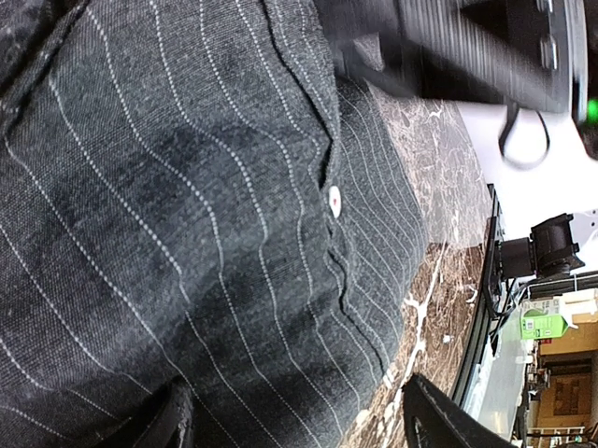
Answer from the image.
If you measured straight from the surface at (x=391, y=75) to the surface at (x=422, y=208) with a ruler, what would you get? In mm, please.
Roughly 155mm
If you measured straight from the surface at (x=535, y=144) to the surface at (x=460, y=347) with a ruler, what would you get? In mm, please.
Roughly 464mm
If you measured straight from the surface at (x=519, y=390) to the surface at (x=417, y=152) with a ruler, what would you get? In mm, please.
Roughly 748mm
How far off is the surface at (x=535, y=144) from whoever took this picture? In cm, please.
Roughly 49cm
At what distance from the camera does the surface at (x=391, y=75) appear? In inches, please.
Roughly 6in
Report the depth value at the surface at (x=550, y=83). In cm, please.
Roughly 8cm
